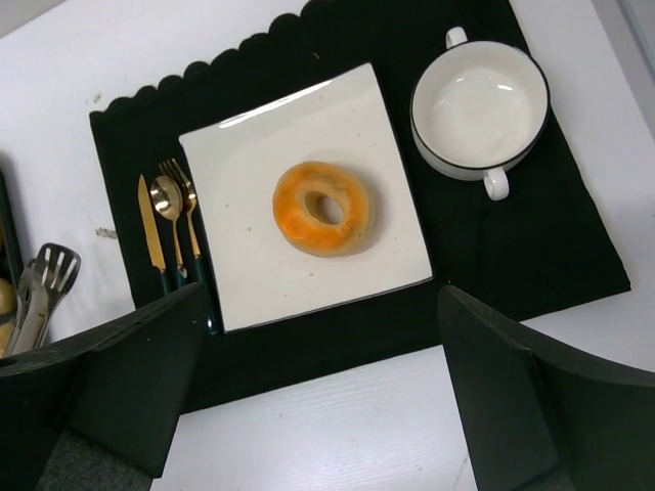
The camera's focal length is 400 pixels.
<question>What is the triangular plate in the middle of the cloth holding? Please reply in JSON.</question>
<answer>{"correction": "The plate is square, not triangular", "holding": "a bagel or ring-shaped bread"}</answer>
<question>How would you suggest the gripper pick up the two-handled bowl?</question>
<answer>Grip one handle gently, keeping it level.</answer>
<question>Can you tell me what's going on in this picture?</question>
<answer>A gripper hovers over a place setting on a dark cloth, with a ring-shaped bread on a white plate, gold-toned cutlery on one side and a white two-handled bowl on the other.</answer>
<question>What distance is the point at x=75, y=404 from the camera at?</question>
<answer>approx. 7.8 cm</answer>
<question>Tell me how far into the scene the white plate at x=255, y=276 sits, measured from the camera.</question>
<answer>approx. 39.9 cm</answer>
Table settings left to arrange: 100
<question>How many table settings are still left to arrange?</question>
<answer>100 table settings</answer>
